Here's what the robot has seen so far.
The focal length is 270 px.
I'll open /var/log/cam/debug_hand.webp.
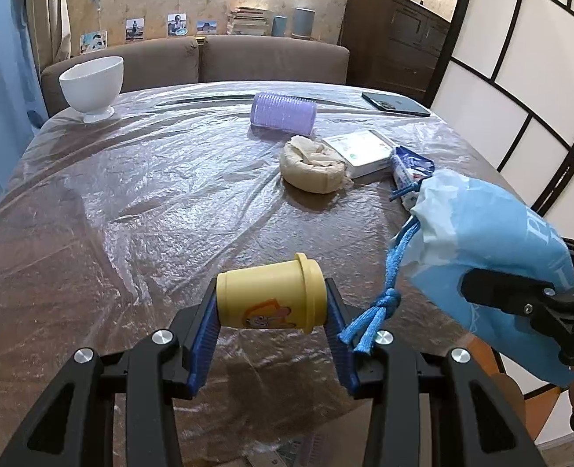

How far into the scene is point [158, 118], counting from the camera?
around 0.272 metres
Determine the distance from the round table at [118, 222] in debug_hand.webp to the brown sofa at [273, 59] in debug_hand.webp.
around 1.570 metres
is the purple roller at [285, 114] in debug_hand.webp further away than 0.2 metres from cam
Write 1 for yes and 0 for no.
1
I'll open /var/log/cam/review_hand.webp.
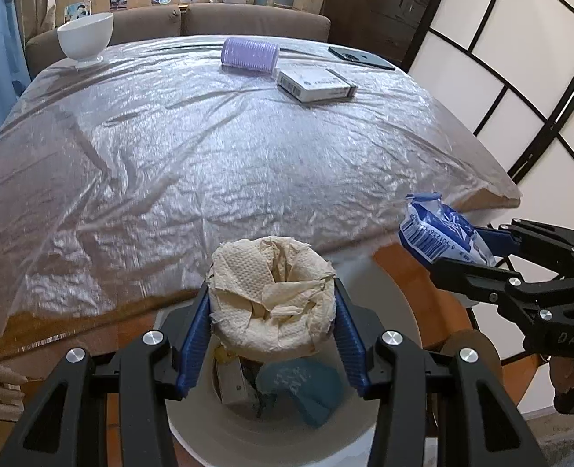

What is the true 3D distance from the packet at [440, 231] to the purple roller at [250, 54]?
around 0.290 metres
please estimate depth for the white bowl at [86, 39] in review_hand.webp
around 0.203 metres
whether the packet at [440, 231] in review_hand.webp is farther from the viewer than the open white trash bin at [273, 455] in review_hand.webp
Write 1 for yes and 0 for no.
0
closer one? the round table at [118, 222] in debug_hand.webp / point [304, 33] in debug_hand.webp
the round table at [118, 222] in debug_hand.webp
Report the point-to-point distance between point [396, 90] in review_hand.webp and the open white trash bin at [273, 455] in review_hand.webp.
around 0.543 metres
